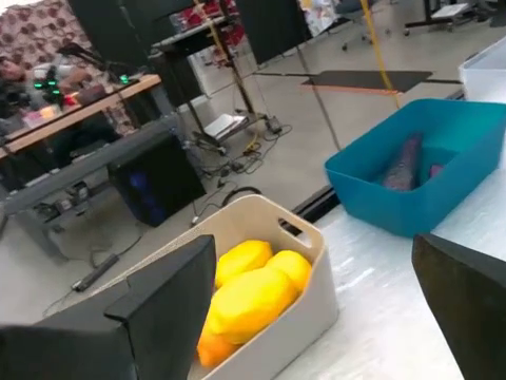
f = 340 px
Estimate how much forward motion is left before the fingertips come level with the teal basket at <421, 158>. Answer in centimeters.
32.9 cm

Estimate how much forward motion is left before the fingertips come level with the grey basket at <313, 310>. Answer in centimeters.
12.5 cm

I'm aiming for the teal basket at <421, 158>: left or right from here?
Right

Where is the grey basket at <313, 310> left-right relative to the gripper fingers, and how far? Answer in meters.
Right by 0.015 m

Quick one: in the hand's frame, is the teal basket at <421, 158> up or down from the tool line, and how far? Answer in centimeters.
Down by 5.2 cm

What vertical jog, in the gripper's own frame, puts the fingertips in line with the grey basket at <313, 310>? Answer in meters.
Down by 0.124 m

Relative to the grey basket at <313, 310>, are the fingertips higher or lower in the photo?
Higher

